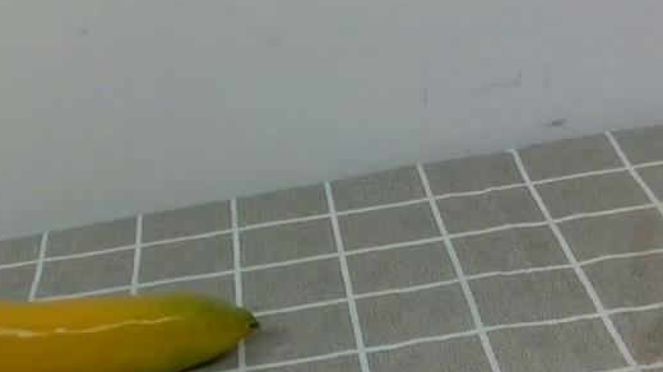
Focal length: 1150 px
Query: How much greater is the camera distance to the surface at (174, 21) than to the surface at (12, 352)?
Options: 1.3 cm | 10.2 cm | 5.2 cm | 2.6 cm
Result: 10.2 cm
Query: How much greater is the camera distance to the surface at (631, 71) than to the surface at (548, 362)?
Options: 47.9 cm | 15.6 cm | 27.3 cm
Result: 15.6 cm
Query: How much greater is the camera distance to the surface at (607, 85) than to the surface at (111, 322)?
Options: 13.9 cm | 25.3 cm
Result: 13.9 cm
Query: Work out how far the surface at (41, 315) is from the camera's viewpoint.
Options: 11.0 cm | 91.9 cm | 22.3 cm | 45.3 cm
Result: 45.3 cm
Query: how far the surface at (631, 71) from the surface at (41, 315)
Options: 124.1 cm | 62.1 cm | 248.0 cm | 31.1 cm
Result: 31.1 cm
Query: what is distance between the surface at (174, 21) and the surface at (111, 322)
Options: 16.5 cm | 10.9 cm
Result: 16.5 cm
